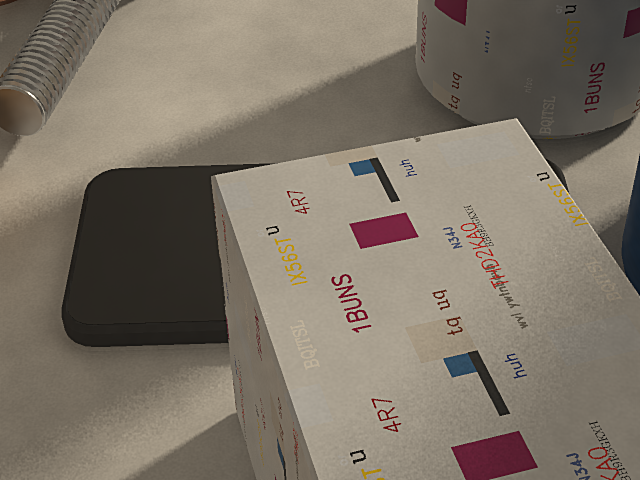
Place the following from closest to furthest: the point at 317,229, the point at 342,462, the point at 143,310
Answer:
the point at 342,462
the point at 317,229
the point at 143,310

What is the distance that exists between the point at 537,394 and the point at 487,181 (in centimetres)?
5.7

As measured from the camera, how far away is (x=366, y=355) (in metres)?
0.204

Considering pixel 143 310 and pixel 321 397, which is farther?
pixel 143 310

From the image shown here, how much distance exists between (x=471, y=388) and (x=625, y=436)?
0.026m

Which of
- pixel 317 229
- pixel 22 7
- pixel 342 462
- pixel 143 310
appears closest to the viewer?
pixel 342 462

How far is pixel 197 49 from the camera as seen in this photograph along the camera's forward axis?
421mm

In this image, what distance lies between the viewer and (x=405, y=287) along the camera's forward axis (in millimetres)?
217

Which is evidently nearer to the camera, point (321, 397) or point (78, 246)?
point (321, 397)

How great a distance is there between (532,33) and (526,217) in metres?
0.129

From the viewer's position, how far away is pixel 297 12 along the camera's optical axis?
0.438 metres

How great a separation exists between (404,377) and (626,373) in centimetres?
3.8

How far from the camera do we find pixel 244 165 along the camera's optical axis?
1.169 feet

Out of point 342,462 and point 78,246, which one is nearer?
point 342,462

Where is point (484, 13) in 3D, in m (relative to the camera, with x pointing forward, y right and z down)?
(0.348, 0.049, -0.068)

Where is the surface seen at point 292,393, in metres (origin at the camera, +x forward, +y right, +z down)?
(0.198, -0.005, 0.026)

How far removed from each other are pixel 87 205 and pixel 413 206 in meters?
0.140

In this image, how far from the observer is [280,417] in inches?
8.26

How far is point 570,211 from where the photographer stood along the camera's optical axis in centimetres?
23.2

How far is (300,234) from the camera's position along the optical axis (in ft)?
0.749

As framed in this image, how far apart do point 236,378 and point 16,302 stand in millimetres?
83

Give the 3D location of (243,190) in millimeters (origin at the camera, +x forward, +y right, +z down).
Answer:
(239, -16, -10)

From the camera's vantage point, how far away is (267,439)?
23.8cm
